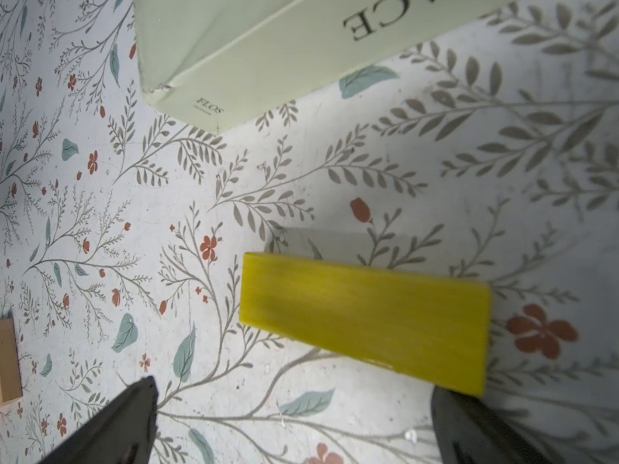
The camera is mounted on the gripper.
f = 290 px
<question>What is the distance between the single yellow block @ (364, 319) and the pale green book @ (231, 32), measured point to point (cm)? A rough figure will do.</question>
<answer>Roughly 10 cm</answer>
<question>Checking: how far is the single yellow block @ (364, 319) from my camera right now (cm)? A rough figure will do.</question>
<answer>Roughly 10 cm</answer>
<question>the point at (149, 397) further than 20 cm from cam</question>
<answer>No</answer>
<question>If I'm looking through this camera, how far away is the pale green book @ (231, 32) (cm)? A rough figure will do.</question>
<answer>Roughly 10 cm</answer>
<question>Seen from the camera, which is farther off, the point at (86, 287) or the point at (496, 449)?</question>
<answer>The point at (86, 287)</answer>
